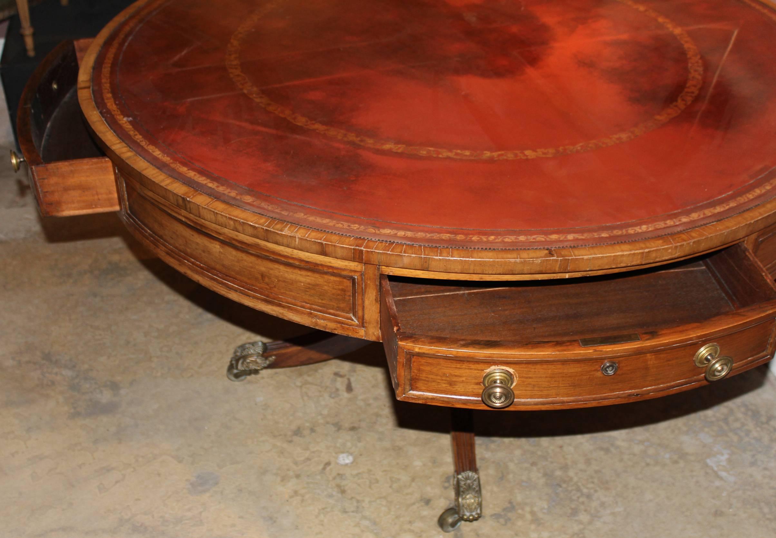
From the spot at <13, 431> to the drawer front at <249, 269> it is 1.8 feet.
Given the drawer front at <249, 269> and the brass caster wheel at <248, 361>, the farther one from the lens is the brass caster wheel.
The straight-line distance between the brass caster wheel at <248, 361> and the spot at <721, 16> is 2.7 feet.
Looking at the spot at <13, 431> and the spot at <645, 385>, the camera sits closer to the spot at <645, 385>.
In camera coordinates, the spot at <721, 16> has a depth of 6.1 feet.
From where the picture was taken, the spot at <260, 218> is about 4.8 feet away.
